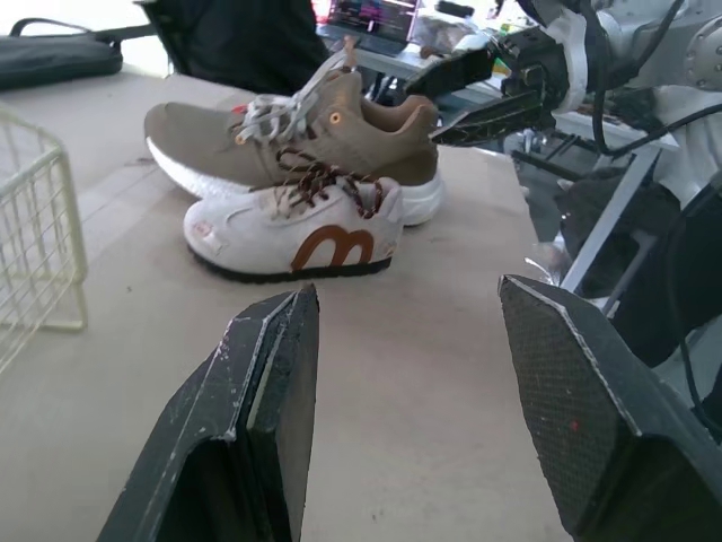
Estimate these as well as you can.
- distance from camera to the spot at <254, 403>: 0.061 m
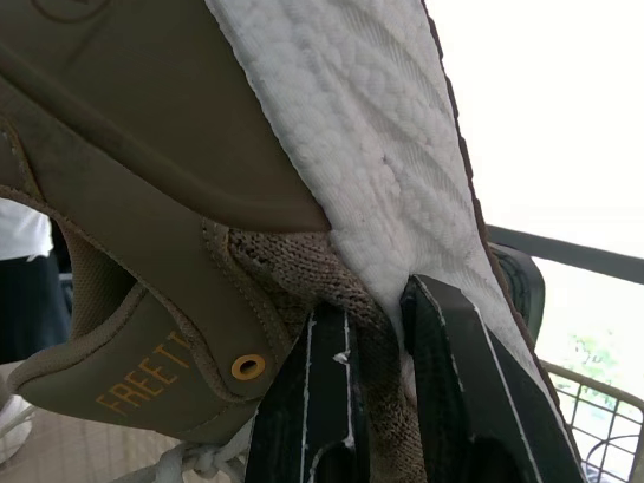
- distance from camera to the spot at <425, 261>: 0.106 m
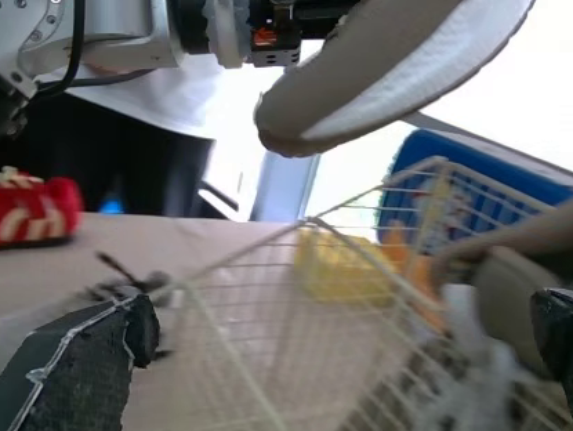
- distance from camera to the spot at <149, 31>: 0.311 m
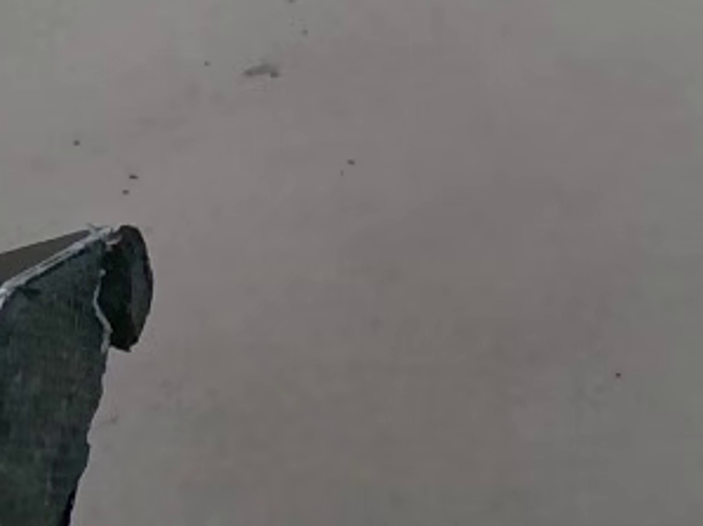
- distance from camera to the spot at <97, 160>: 0.209 m
